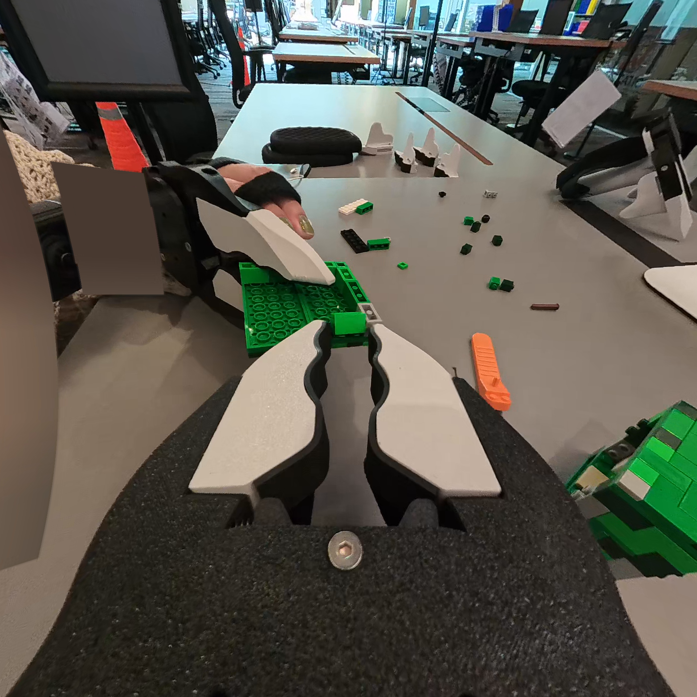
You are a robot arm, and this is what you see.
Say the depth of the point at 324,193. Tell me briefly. Around 43.4 centimeters.
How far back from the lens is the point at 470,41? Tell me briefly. That's 305.5 centimeters.
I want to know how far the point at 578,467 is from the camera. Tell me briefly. Depth: 17.5 centimeters.
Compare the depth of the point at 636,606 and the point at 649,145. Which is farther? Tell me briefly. The point at 649,145 is further.
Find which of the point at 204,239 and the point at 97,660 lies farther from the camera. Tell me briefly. The point at 204,239 sits farther back.
